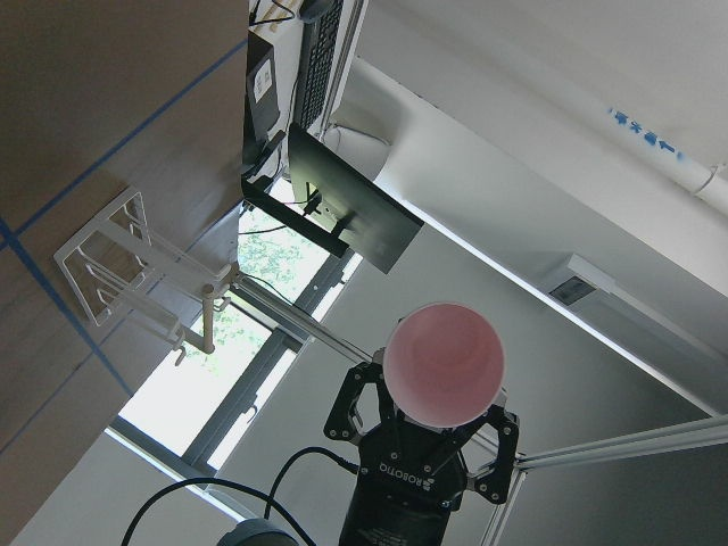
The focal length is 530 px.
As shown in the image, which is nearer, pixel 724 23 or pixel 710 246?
pixel 724 23

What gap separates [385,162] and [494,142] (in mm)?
547

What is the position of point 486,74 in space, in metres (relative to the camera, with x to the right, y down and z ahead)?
(0.547, -0.907, 2.378)

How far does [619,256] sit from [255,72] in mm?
2011

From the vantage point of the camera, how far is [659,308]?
98.44 inches

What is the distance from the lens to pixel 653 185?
234.9 cm

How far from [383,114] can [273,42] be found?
1.479 meters

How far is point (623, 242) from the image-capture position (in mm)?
2303

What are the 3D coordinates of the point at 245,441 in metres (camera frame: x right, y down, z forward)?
(-0.532, 0.740, 2.359)

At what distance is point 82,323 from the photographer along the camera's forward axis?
2.590 ft

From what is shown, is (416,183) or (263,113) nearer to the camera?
(263,113)

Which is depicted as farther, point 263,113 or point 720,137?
point 720,137

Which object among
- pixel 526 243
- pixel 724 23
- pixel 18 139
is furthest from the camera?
pixel 526 243

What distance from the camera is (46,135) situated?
1.632ft

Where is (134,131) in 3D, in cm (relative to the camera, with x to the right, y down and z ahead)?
(-26.9, -16.9, 61.9)

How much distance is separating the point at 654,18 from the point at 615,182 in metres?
0.687

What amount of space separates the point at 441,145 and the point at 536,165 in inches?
16.91

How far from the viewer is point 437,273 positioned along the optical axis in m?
2.810

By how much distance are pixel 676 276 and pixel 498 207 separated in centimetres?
82.2

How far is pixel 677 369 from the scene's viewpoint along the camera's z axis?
2.731 m

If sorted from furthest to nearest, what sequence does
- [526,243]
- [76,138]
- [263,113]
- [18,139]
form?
[526,243] > [263,113] > [76,138] > [18,139]

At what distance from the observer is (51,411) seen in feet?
2.866

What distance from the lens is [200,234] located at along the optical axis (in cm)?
101.4
